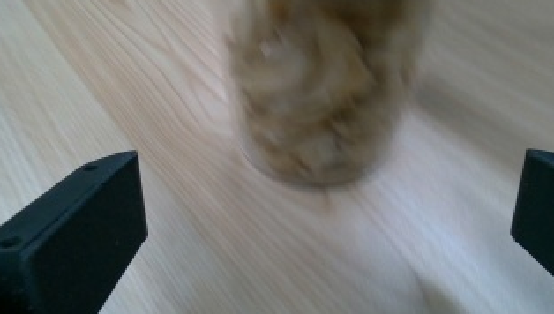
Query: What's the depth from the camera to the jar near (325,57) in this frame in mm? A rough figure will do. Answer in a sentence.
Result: In this image, the depth of the jar near (325,57) is roughly 109mm.
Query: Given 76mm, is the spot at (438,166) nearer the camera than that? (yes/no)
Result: No
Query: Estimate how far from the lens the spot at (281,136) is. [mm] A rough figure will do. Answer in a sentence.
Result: From the lens, the spot at (281,136) is about 141mm away.
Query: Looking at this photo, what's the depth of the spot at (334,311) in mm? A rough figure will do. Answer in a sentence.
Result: The spot at (334,311) lies at roughly 135mm from the camera.
